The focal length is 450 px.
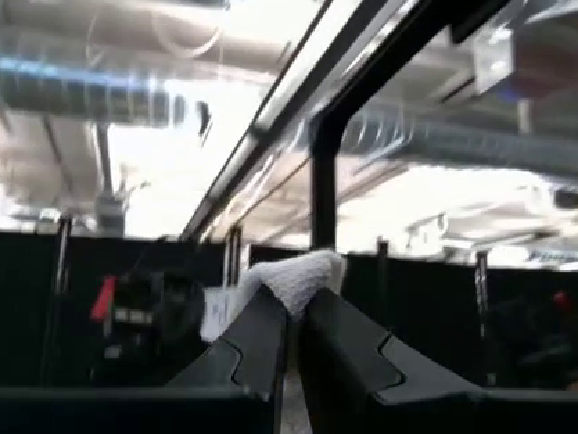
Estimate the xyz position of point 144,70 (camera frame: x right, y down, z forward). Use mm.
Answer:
(-663, -674, 2019)

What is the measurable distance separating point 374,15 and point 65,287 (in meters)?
1.18

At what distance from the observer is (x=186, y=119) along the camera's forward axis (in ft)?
7.10

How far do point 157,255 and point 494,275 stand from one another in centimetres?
101.9

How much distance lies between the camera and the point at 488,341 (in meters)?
1.35

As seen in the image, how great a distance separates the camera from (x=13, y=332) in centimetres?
106.4

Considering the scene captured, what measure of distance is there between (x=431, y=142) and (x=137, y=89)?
1.39 m

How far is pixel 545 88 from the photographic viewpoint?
6.328 feet

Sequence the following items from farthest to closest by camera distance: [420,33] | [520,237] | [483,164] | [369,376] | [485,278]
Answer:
[520,237], [483,164], [485,278], [420,33], [369,376]

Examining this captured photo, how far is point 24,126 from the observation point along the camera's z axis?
2787 millimetres

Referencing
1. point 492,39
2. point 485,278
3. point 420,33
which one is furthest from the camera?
point 492,39

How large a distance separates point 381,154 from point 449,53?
1.759ft

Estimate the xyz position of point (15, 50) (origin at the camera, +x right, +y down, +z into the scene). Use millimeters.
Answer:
(-1200, -732, 1882)

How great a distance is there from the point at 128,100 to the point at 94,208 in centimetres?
162.8

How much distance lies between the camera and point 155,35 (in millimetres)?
1984

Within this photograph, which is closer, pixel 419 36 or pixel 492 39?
pixel 419 36

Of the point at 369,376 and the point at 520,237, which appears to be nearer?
the point at 369,376

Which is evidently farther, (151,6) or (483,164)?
(483,164)

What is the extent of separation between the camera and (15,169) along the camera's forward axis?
3160mm

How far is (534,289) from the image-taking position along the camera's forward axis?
1.45 m

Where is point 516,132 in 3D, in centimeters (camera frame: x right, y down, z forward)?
(108.1, -40.4, 222.5)

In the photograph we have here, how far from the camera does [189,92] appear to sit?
6.710 ft

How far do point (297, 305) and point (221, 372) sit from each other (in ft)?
0.11
